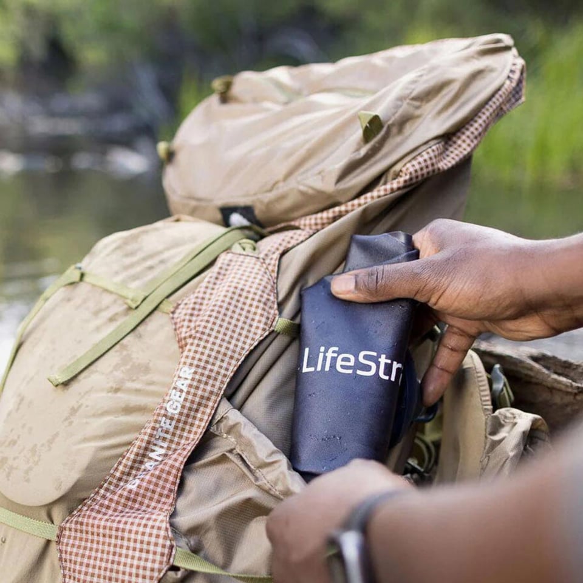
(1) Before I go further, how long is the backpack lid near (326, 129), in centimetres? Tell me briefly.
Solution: Around 32.3 centimetres, longest side.
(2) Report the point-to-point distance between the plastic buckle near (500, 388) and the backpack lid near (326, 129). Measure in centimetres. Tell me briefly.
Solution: They're about 25.9 centimetres apart.
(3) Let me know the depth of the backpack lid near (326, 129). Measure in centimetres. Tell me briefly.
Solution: 97.0 centimetres from the camera.
